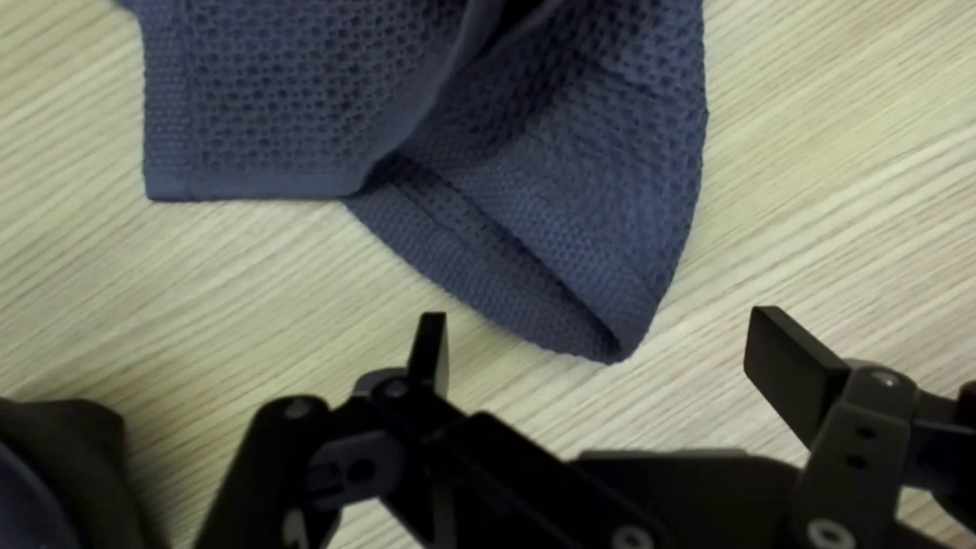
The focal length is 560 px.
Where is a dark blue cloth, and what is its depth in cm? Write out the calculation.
Position in the image: (492, 119)
Opposite edges: (146, 181), (699, 181)
Size in pixels = 699 - 146 = 553 px
Real size ≈ 18.1 cm
Depth = focal length × real size / size in pixels = 560 × 18.1 / 553 = 18.3 cm
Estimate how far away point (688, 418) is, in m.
0.198
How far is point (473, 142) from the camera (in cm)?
18.5
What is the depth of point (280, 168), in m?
0.190
